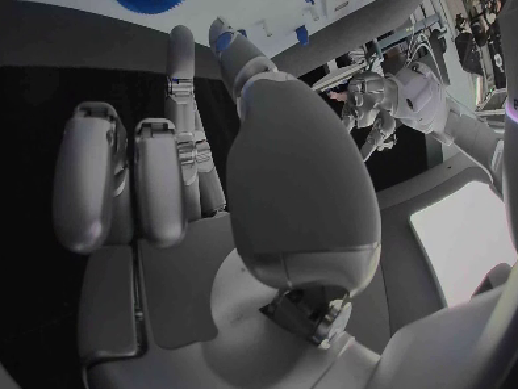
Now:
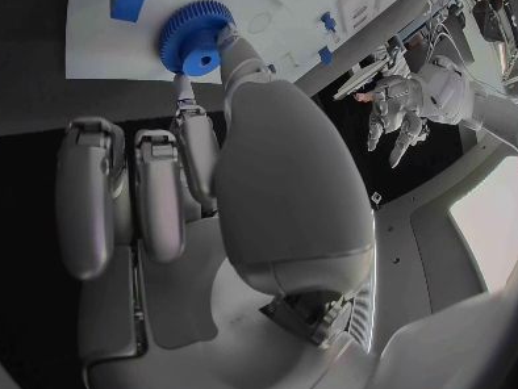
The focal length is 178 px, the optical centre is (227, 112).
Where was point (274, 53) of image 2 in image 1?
[246, 16]
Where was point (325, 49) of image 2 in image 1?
[302, 28]
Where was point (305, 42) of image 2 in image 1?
[282, 13]
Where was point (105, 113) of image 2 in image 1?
[56, 52]
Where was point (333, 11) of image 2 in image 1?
out of view
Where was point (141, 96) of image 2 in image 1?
[94, 36]
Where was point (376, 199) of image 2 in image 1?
hidden
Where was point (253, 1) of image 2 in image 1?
out of view
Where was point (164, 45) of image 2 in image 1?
out of view
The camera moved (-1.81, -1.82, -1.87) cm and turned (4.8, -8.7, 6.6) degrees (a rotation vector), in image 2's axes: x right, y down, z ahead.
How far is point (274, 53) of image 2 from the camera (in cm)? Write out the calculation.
Match in image 1: (246, 16)
Lens distortion: too large to triangulate
Depth ≈ 21.7 cm
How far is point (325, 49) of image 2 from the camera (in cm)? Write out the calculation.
Match in image 1: (302, 28)
Lens distortion: too large to triangulate
Depth ≈ 27.0 cm
